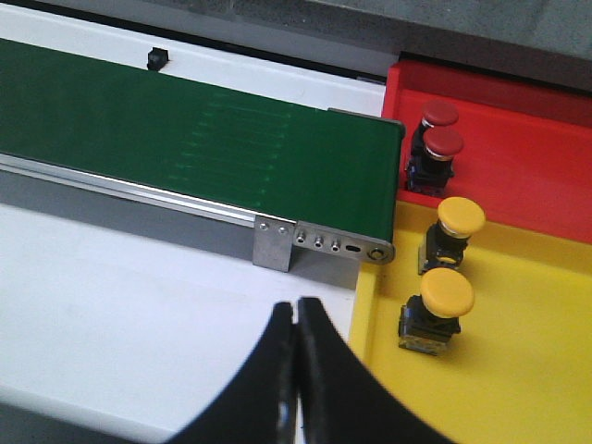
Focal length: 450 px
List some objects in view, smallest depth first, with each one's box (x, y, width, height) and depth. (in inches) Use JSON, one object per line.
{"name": "small black object", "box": [399, 295, 62, 60], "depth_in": 13.6}
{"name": "yellow tray", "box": [350, 202, 242, 242], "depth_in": 14.5}
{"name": "green conveyor belt", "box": [0, 39, 403, 202], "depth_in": 16.2}
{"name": "red tray", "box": [383, 61, 209, 182], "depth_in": 21.2}
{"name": "small black object", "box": [147, 47, 22, 24], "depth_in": 23.3}

